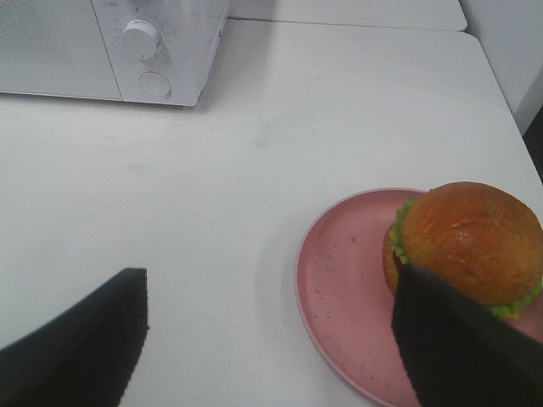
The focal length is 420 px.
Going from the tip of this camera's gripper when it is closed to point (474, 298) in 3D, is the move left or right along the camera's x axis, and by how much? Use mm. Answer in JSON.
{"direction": "right", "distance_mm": 141}

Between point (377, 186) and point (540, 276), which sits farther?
point (377, 186)

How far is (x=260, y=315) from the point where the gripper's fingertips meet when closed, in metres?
0.260

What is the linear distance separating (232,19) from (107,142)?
1.045 feet

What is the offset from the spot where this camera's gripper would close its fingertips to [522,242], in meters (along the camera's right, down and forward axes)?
(0.166, 0.006, 0.164)

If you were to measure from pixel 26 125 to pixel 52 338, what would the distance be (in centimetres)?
52.1

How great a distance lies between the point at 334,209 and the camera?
409 mm

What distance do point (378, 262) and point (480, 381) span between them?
12.79 inches

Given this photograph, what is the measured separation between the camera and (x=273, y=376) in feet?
1.100

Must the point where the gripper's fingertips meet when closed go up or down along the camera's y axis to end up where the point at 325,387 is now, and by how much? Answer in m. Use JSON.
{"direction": "down", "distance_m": 0.124}

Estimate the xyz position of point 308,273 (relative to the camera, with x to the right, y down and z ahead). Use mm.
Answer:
(34, 78, 383)

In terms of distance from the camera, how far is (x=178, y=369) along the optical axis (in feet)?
1.110

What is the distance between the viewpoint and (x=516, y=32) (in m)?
0.563

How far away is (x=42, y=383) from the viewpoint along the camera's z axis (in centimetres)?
6.7

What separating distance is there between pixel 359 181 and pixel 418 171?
2.80 inches

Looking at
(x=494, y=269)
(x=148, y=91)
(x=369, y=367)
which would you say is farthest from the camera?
(x=148, y=91)

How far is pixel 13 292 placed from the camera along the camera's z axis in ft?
1.245

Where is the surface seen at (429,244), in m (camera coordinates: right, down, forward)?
(0.117, 0.042, 0.314)

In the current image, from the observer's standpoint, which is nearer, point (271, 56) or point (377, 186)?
point (377, 186)

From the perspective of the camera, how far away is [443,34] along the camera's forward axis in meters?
0.673

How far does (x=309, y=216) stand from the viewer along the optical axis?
0.437 m

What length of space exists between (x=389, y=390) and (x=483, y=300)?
97mm

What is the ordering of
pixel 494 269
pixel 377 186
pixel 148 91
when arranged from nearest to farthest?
pixel 494 269
pixel 377 186
pixel 148 91

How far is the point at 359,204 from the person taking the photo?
421mm

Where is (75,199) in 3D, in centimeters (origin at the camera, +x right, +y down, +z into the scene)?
(-20.6, 1.3, 44.8)

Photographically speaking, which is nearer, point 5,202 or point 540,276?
point 540,276

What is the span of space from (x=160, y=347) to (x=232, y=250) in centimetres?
10.6
